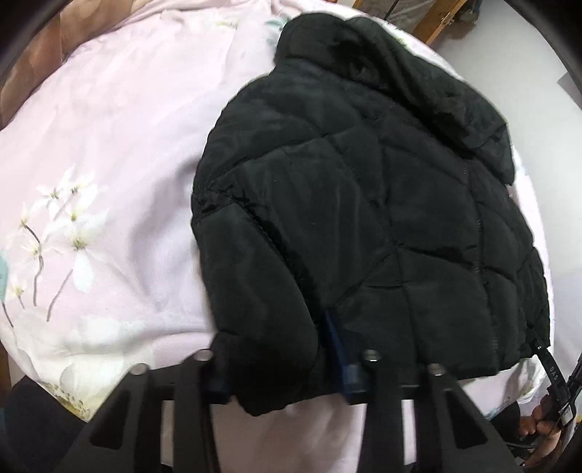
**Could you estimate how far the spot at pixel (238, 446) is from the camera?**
Around 9.7cm

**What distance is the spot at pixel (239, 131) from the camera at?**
Around 12.8cm

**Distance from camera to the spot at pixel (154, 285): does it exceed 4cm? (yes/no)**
Yes

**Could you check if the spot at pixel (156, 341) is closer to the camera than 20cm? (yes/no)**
Yes

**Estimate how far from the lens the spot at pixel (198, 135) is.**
Around 14.5cm

